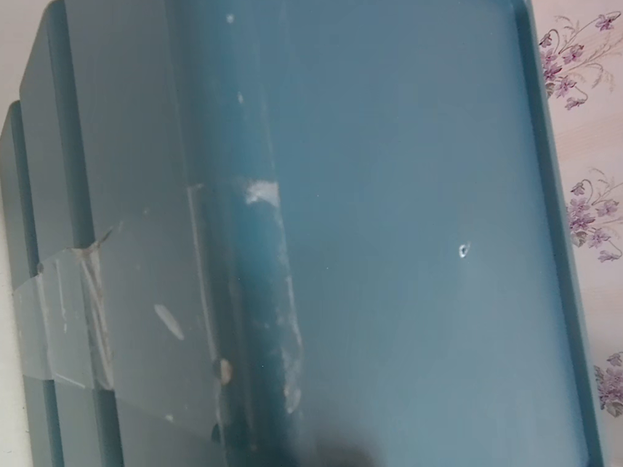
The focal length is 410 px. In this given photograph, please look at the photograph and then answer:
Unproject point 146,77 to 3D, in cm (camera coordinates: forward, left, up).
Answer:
(8.7, 3.6, 3.1)

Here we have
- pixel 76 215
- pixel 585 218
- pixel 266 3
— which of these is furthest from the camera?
pixel 585 218

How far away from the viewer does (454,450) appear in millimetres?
121

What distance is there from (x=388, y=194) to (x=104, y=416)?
104mm

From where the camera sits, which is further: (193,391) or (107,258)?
(107,258)

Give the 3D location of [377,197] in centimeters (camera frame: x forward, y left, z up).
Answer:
(11.4, -1.6, 0.8)

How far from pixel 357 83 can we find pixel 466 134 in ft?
0.196

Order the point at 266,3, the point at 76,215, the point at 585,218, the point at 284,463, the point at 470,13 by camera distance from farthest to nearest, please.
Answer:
the point at 585,218, the point at 470,13, the point at 76,215, the point at 266,3, the point at 284,463

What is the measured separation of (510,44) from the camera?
0.198 meters

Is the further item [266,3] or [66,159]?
[66,159]

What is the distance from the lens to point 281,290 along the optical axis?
0.077 meters

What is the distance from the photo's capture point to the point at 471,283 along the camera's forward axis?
147 mm

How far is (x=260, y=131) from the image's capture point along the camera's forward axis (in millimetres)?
81

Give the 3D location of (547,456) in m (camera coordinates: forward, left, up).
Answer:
(0.167, -0.086, -0.079)

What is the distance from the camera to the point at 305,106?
0.099 m

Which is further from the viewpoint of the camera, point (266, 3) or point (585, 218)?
point (585, 218)

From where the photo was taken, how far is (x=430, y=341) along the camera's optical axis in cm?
12.3

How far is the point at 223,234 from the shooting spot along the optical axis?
2.89 inches

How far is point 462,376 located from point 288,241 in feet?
0.252

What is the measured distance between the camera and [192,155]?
76 millimetres

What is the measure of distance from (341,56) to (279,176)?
0.134 ft

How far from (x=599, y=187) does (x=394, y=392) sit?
721 mm

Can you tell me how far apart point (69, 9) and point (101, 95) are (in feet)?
0.120
